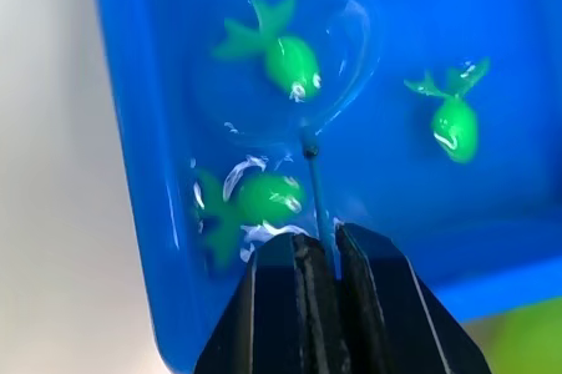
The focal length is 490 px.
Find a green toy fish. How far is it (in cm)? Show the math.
Location: (454, 124)
Endpoints: (447, 72), (466, 161)
Size in pixels = √((466 − 447)² + (161 − 72)²) = 91 px
Actual size ≈ 3.5 cm
Distance = focal length × actual size / size in pixels = 490 × 3.5 / 91 = 18.8 cm
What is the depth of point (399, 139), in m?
0.18
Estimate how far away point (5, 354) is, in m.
0.17
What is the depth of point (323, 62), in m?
0.18
